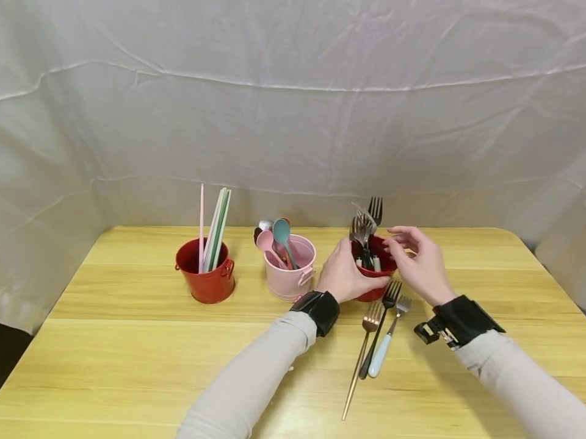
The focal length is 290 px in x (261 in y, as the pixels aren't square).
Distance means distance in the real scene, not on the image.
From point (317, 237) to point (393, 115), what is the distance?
35.5cm

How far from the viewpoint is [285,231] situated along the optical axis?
54.8 centimetres

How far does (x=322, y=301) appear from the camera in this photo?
1.413 ft

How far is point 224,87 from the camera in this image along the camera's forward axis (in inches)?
17.13

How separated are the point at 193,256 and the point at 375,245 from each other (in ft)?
1.137

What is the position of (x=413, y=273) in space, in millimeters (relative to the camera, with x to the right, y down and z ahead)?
(176, 88, 446)

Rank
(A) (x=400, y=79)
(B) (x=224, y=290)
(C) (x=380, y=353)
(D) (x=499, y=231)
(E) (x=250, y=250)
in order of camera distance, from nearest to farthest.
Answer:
(A) (x=400, y=79) → (C) (x=380, y=353) → (B) (x=224, y=290) → (E) (x=250, y=250) → (D) (x=499, y=231)

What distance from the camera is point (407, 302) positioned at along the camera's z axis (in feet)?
1.907

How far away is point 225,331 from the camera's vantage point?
51.8 centimetres

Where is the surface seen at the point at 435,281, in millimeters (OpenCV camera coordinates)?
(204, 99, 439)

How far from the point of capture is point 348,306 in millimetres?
568

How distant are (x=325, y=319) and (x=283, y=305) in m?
0.166

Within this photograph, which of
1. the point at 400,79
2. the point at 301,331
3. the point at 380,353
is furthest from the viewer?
the point at 380,353

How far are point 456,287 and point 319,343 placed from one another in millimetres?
322

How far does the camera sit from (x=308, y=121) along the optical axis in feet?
1.620

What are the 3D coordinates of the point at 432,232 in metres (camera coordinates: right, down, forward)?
(0.335, 0.035, 0.737)

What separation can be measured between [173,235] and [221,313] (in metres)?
0.273

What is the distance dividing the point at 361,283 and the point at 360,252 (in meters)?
0.089

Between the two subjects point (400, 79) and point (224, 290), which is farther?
point (224, 290)

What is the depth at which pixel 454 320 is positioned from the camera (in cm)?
39.4

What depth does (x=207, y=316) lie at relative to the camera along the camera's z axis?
542 mm

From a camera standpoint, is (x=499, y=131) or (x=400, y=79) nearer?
(x=400, y=79)
